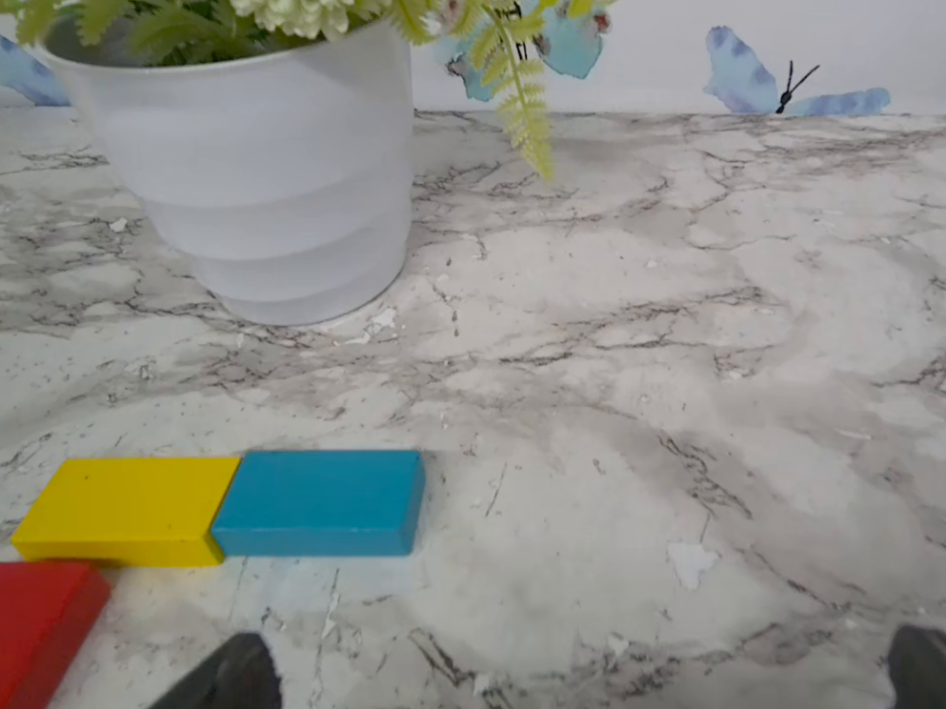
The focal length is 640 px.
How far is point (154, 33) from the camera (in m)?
0.20
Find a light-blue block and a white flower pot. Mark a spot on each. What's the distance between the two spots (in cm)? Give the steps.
Light-blue block: at (312, 504), depth ≈ 20.2 cm
White flower pot: at (262, 151), depth ≈ 21.9 cm
Offset across the image ≈ 11.1 cm
Depth offset = 21.9 - 20.2 = 1.7 cm
Straight-line distance = sqrt(offset across the image^2 + depth offset^2) = sqrt(11.1^2 + 1.7^2) = 11.2 cm
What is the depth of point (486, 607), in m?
0.19
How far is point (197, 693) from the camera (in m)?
0.08
